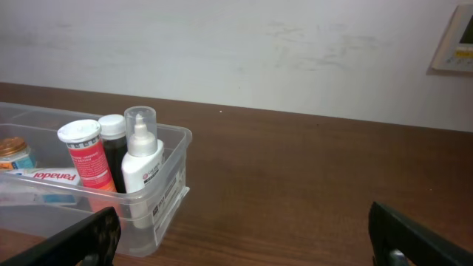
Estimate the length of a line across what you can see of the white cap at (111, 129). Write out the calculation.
Actual size ~ 3.1 cm
Opposite edges: (110, 114), (113, 139)
Size in the image = sqrt((113 - 110)**2 + (139 - 114)**2) = 25 px
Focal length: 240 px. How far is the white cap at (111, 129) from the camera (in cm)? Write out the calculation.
Distance = focal length * actual size / size in the image = 240 * 3.1 / 25 = 29.8 cm
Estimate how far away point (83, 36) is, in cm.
61.2
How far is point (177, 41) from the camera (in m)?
0.584
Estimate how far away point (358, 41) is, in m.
0.527
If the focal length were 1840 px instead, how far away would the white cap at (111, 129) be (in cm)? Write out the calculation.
Distance = focal length * actual size / size in the image = 1840 * 3.1 / 25 = 228.2 cm
